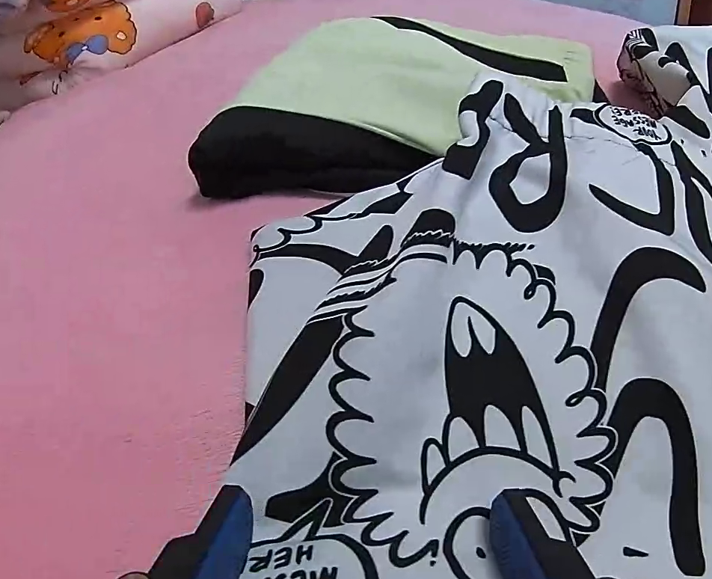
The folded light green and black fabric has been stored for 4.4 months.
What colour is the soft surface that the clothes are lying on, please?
Pink.
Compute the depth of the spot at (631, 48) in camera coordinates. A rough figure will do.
13 inches
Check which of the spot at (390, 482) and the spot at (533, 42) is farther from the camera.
the spot at (533, 42)
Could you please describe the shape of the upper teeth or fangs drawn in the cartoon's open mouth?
Pointed, with rounded sides.
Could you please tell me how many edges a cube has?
A cube has twelve edges.
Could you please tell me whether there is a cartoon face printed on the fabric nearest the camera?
Yes, there is a cartoon face printed on that fabric.
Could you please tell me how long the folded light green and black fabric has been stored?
4.4 months.
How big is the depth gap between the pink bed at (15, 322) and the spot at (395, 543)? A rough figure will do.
4 inches
